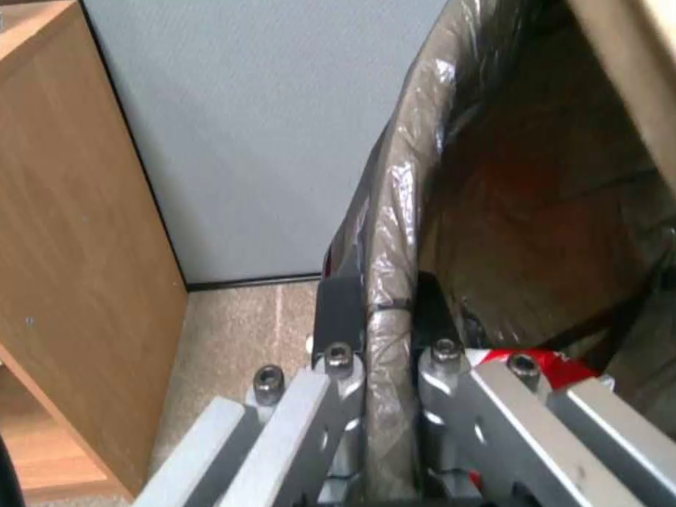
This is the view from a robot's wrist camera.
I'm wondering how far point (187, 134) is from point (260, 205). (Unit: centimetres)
15.6
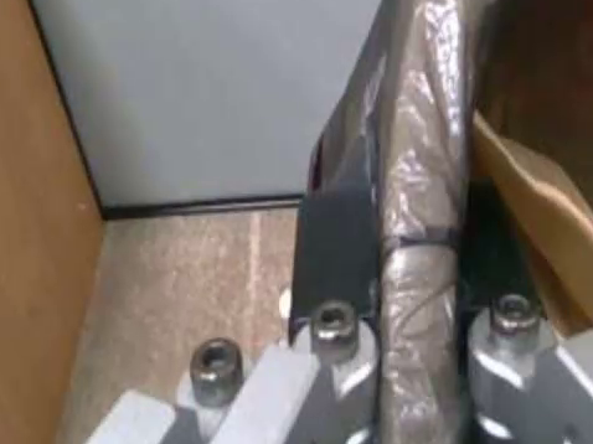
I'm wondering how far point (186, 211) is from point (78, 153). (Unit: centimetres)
14.9
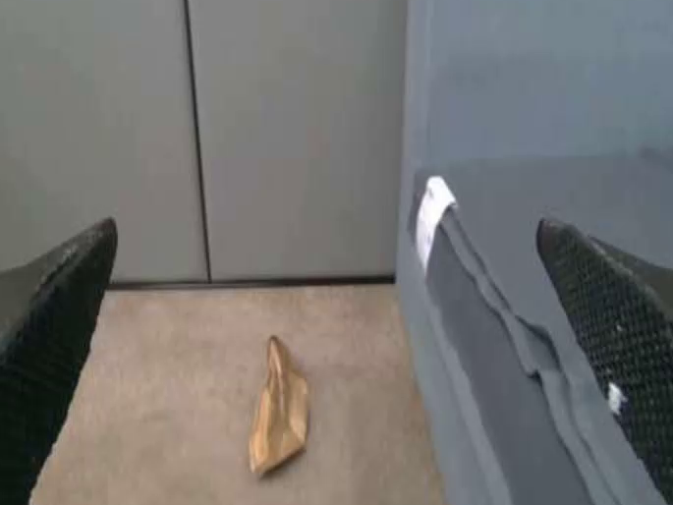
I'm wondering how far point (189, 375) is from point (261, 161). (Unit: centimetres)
36.0
